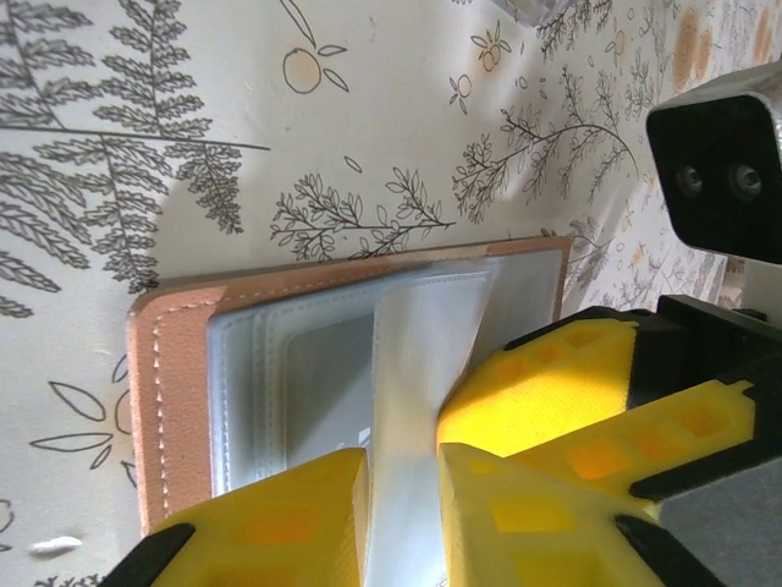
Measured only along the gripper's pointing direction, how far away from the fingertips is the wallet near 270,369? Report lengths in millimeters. ~9 mm
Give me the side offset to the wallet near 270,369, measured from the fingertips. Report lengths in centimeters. Left 2.7 cm
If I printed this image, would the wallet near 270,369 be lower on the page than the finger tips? No
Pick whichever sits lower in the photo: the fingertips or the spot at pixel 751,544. The spot at pixel 751,544
